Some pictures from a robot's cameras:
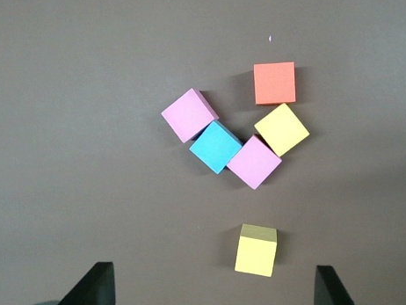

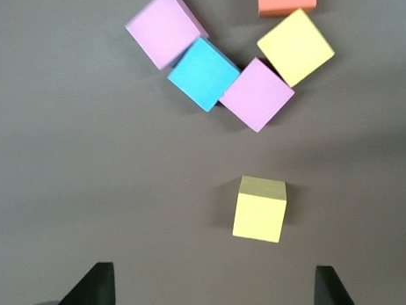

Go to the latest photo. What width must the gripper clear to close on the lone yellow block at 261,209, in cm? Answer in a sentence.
Width-wise, the lone yellow block at 261,209 comes in at 6 centimeters.

